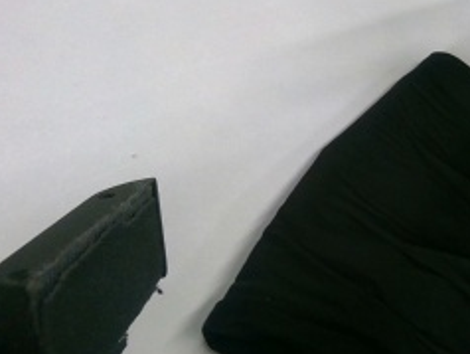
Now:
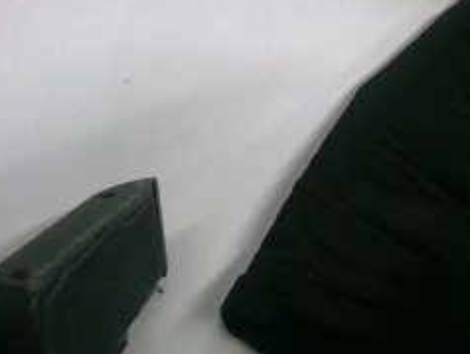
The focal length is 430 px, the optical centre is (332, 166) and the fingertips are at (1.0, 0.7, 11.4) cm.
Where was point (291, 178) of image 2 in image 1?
[261, 226]
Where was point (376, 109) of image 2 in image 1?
[332, 168]
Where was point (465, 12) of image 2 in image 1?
[419, 78]
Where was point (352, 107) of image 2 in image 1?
[314, 167]
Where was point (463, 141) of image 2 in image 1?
[410, 189]
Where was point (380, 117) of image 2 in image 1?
[336, 174]
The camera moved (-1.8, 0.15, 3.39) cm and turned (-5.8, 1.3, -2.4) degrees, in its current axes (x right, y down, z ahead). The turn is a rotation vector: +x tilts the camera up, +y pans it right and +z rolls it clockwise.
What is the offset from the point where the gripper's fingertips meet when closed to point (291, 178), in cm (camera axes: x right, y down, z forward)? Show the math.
Same point in image 1: (261, 226)
Lens distortion: small
With the camera's turn undone = (261, 226) rotated by (5.8, -1.3, 2.4) degrees = (250, 179)
Disparity in x = 250 − 291 = -41 px
Pixels from centre = 250 − 332 = -82 px
Depth = (focal length × move right − pixels from centre × move ahead) / disparity = (430 × (-1.8) − (-82) × 3.39) / (-41) = (-774 − (-277.98)) / (-41) = -496.02 / (-41) = 12.1 cm
Right of the camera = (x − centre x) × depth / focal length = (291 − 332) × 12.1 / 430 = -1.2 cm
Down from the camera = (y − centre y) × depth / focal length = (178 − 166) × 12.1 / 430 = 0.3 cm
Offset = (right, down, depth) − fingertips = (-1.2, 0.3, 12.1) − (1.0, 0.7, 11.4) = (-2.2, -0.4, 0.7) cm
Between the fingers? maybe
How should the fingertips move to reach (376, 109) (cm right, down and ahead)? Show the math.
Same point in image 1: (332, 168)
Lens distortion: small
With the camera's turn undone = (332, 168) rotated by (5.8, -1.3, 2.4) degrees = (323, 124)
Disparity in x = 323 − 376 = -53 px
Pixels from centre = 323 − 332 = -9 px
Depth = (focal length × move right − pixels from centre × move ahead) / disparity = (430 × (-1.8) − (-9) × 3.39) / (-53) = (-774 − (-30.51)) / (-53) = -743.49 / (-53) = 14.0 cm
Right of the camera = (x − centre x) × depth / focal length = (376 − 332) × 14.0 / 430 = 1.4 cm
Down from the camera = (y − centre y) × depth / focal length = (109 − 166) × 14.0 / 430 = -1.9 cm
Offset = (right, down, depth) − fingertips = (1.4, -1.9, 14.0) − (1.0, 0.7, 11.4) = (0.4, -2.6, 2.6) cm
Between the fingers? no
